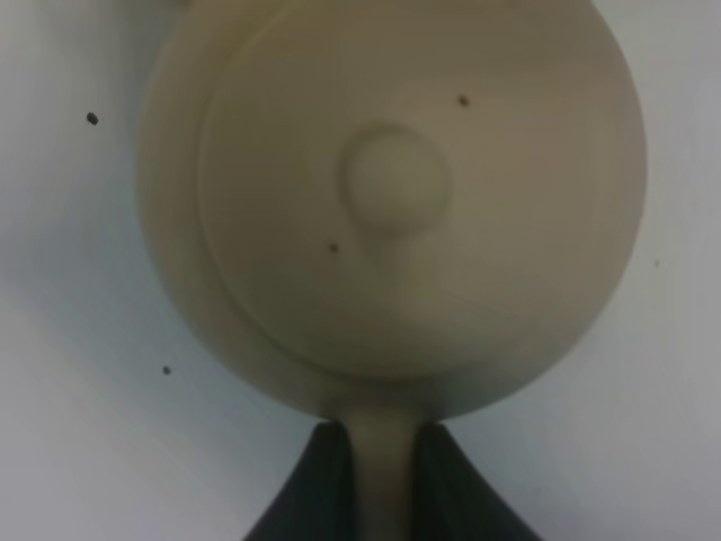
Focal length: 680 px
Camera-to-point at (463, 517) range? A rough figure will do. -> The camera sees the point at (463, 517) at a depth of 9cm.
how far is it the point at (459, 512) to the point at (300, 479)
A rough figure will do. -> Measured in 3D, the distance from the point at (459, 512) to the point at (300, 479) is 2cm.
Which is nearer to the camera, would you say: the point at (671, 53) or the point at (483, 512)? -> In the comparison between the point at (671, 53) and the point at (483, 512), the closer to the camera is the point at (483, 512).
